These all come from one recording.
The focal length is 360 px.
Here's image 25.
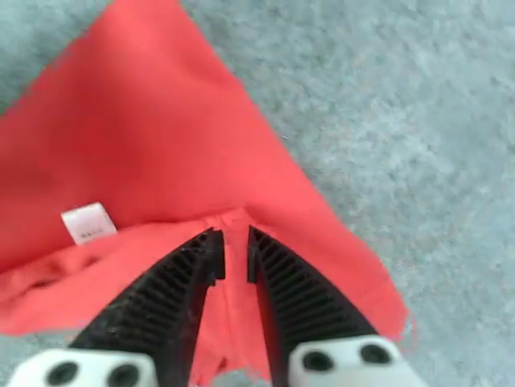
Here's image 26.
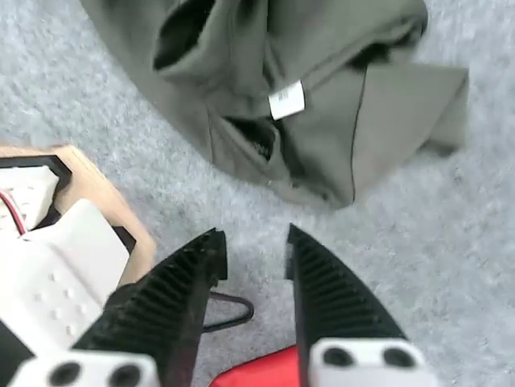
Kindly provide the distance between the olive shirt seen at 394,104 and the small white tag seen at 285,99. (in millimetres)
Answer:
57mm
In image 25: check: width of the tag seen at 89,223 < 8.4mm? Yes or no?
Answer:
no
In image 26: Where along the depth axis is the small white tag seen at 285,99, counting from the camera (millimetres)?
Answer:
188mm
